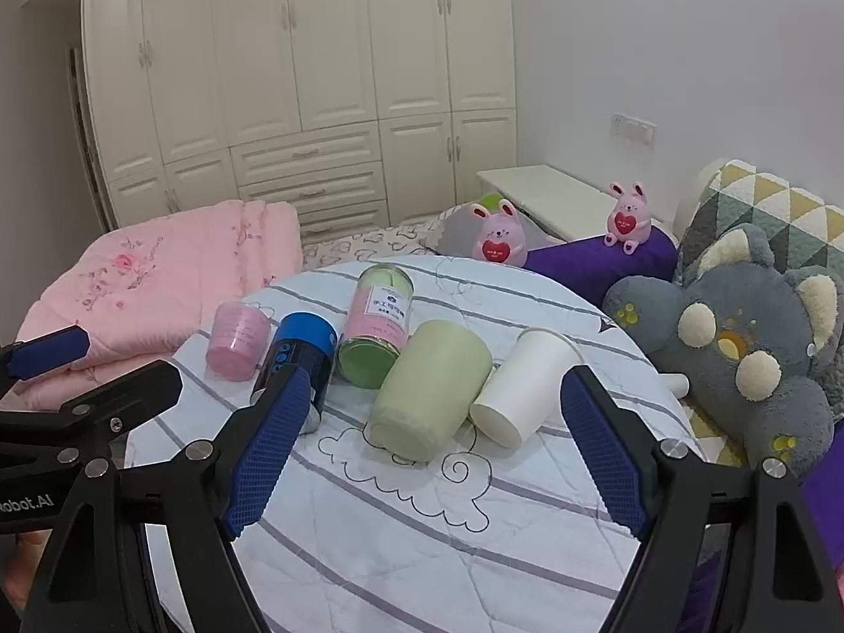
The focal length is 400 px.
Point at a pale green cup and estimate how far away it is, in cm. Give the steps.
Pixel: (442, 368)
Opposite edges: (390, 370), (467, 411)
Size in pixels = √((467 - 390)² + (411 - 370)²) = 87 px
Real size ≈ 7.0 cm
Depth = focal length · real size / size in pixels = 400 · 7.0 / 87 = 32.2 cm
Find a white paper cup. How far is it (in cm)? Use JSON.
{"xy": [520, 394], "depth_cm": 28.4}
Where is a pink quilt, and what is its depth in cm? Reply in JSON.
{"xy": [144, 287], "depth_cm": 87.6}
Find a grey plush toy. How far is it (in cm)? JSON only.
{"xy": [751, 333], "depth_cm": 55.4}
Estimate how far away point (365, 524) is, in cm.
24.0
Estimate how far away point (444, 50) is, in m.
1.84
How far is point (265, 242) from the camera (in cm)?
124.2
